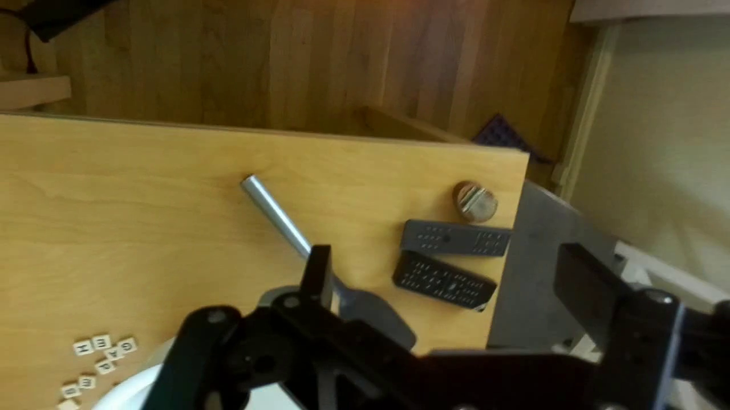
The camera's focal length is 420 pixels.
**Please work out how wide the thumb piano at (x=475, y=201) is. Answer in a sentence.**
I'd say 6.5cm.

